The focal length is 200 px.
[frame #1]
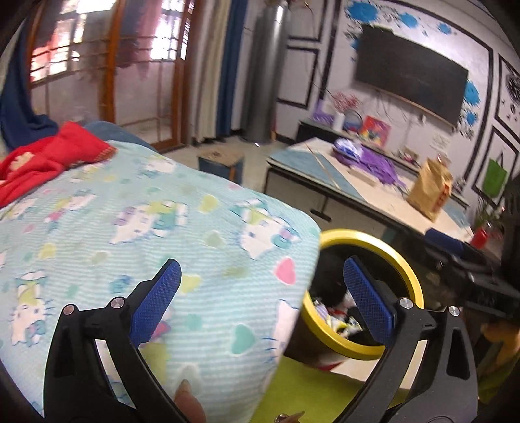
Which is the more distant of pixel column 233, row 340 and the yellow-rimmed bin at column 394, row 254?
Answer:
yellow-rimmed bin at column 394, row 254
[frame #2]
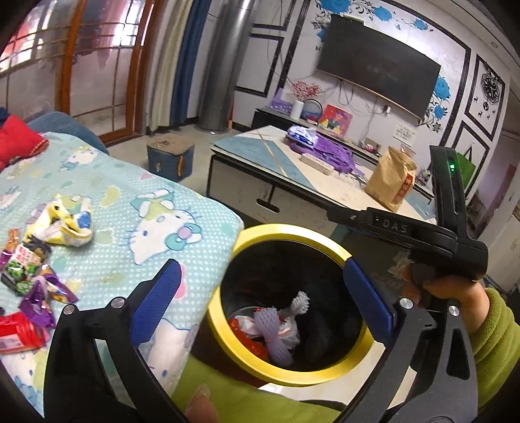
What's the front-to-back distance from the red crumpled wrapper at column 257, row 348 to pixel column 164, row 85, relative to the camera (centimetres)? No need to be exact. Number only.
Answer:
117
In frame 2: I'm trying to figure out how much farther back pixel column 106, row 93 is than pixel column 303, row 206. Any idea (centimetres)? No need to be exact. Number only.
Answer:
46
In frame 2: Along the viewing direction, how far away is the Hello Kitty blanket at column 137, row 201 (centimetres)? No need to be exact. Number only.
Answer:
23
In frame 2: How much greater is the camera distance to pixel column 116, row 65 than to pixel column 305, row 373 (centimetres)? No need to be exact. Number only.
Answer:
97
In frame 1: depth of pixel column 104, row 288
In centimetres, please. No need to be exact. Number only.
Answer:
16
